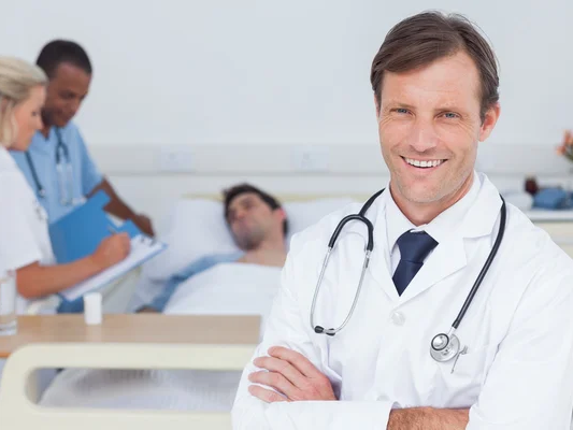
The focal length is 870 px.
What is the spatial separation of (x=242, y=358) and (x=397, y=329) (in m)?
0.48

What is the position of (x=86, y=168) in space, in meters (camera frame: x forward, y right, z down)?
(3.30, -0.76, -0.18)

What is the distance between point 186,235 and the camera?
3279 mm

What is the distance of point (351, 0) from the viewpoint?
350 centimetres

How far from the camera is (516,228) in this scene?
4.53ft

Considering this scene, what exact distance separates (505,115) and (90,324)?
2.08 meters

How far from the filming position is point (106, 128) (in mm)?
3572

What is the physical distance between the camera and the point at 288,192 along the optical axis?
3561mm

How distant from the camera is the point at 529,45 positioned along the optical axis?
3514mm

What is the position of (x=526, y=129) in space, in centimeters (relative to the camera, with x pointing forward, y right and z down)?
(356, 98, -35)

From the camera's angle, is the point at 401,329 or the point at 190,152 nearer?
the point at 401,329

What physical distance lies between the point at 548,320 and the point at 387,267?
11.1 inches

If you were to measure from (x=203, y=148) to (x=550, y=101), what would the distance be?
1.43 meters

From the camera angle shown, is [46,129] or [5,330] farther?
[46,129]

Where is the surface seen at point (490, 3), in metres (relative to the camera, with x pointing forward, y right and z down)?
(3.48, 0.82, -0.84)

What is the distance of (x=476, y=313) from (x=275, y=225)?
6.40 feet

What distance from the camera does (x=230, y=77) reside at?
11.7 feet

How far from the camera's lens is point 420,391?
1359 millimetres

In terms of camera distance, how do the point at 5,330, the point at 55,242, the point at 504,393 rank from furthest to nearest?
the point at 55,242 > the point at 5,330 > the point at 504,393

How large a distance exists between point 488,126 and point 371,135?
2174mm

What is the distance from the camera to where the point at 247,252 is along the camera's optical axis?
3.25 m

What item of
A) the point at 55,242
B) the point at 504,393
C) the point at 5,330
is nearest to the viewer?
the point at 504,393

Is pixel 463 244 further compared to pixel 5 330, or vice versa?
pixel 5 330
